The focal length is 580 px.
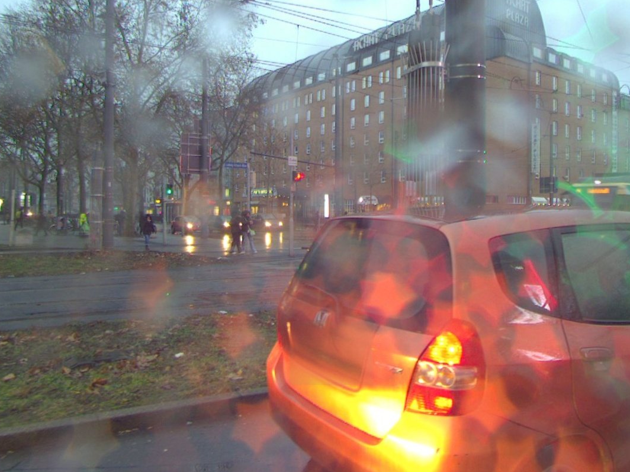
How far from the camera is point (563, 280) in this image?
3176 mm

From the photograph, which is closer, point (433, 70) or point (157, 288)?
point (433, 70)

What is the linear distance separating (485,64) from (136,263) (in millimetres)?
12029

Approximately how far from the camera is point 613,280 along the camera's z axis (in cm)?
317

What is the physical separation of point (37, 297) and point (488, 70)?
8097 millimetres

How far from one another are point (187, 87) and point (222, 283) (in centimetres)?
2845

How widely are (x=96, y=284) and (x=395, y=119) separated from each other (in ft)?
25.9

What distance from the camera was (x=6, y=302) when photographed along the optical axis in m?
9.35

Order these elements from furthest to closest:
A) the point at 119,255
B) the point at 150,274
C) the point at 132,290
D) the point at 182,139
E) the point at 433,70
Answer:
the point at 182,139 > the point at 119,255 > the point at 150,274 > the point at 132,290 > the point at 433,70

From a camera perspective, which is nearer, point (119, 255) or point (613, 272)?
point (613, 272)

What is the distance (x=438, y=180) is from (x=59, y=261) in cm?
1345

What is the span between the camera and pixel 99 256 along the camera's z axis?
17567mm

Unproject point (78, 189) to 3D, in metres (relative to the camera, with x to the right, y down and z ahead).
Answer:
(-19.37, -3.65, 46.98)

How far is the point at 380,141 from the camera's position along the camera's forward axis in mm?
6355

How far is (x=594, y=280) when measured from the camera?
3096 millimetres

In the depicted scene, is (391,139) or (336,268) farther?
(391,139)

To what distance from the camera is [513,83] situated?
68270 mm

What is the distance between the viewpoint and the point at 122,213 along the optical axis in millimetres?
36668

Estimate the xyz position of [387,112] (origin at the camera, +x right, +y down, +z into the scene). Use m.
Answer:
(0.81, -1.33, 6.49)

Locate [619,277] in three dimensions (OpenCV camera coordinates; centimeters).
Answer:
(159, 21, 313)

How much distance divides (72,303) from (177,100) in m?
25.2

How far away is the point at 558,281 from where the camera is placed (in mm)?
3250

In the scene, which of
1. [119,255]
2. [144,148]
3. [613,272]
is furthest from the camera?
[144,148]
